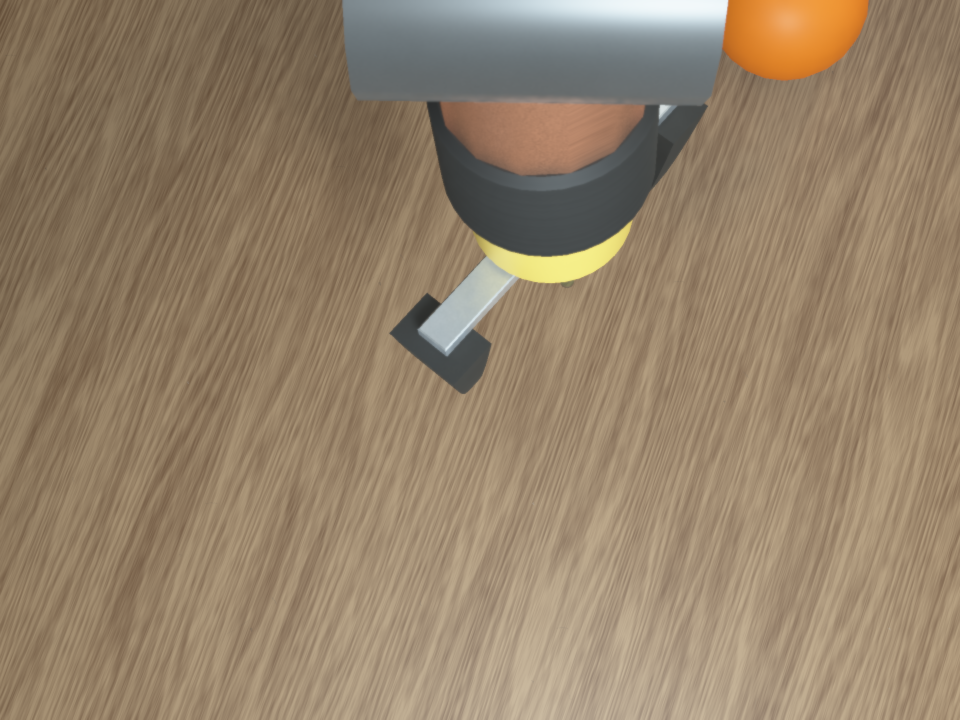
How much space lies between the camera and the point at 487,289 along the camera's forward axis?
21.08 inches

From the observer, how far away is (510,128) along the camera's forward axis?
16.83 inches

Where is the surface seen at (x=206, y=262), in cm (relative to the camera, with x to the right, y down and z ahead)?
(-13.3, -4.7, 75.8)

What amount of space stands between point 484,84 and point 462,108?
0.047m

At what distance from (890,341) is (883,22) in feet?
0.533

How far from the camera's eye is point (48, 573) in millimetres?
731

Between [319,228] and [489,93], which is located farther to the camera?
[319,228]

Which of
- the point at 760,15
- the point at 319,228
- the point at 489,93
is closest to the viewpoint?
the point at 489,93

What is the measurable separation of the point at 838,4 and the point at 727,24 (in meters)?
0.051

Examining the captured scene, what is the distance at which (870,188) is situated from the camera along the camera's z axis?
762mm

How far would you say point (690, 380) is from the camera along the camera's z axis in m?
0.745

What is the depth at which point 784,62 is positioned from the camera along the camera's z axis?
72.6 cm

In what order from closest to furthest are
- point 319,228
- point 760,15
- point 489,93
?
1. point 489,93
2. point 760,15
3. point 319,228

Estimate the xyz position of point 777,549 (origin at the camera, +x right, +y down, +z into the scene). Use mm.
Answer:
(140, 89, 731)

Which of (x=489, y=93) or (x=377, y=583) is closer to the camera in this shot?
(x=489, y=93)

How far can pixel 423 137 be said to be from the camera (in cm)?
76.8

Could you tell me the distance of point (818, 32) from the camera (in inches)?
28.10

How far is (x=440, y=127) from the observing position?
46.1 cm

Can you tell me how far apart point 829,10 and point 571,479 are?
9.72 inches

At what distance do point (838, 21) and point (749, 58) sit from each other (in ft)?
0.144

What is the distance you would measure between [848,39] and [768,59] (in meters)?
0.038

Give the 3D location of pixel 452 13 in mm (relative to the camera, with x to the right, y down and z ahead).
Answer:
(-6, -82, 367)
